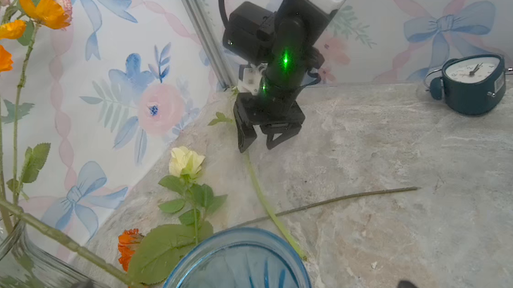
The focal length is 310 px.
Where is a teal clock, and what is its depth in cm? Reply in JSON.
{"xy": [470, 85], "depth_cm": 46.5}
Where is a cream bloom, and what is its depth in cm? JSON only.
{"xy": [186, 161], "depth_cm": 62.1}
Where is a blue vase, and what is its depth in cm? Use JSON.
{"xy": [238, 285], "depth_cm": 21.0}
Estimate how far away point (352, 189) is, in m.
0.464
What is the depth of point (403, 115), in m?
0.537
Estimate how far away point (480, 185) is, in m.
0.395
